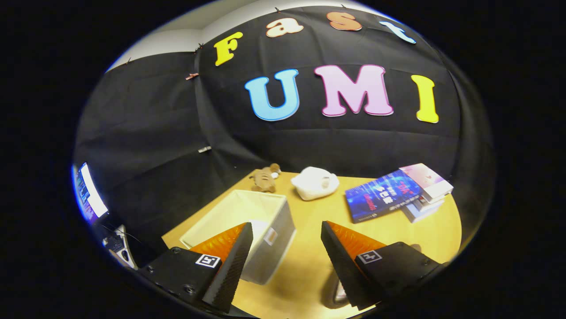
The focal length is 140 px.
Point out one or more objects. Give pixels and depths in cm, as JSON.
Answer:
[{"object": "box", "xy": [272, 243], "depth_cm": 28.6}, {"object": "wooden table", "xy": [305, 266], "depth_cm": 30.3}]

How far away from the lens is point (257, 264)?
0.738ft

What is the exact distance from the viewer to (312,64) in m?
0.574

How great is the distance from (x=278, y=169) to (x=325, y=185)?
377 mm

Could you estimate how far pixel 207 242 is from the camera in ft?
0.299

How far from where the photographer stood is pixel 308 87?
64.9 centimetres

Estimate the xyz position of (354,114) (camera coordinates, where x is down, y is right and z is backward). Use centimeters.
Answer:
(-28.9, 33.7, -62.6)

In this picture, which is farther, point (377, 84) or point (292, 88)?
point (292, 88)

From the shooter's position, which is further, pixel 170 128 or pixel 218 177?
pixel 218 177

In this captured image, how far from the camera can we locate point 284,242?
1.154 ft

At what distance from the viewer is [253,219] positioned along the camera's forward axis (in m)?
0.518

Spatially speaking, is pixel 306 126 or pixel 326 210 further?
pixel 306 126

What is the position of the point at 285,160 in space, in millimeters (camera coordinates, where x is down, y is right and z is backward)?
(-38, -7, -924)

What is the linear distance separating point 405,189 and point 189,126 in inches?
54.95

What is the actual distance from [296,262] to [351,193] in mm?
348

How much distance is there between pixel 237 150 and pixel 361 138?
33.86 inches

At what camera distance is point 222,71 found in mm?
778

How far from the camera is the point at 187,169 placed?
0.923 m
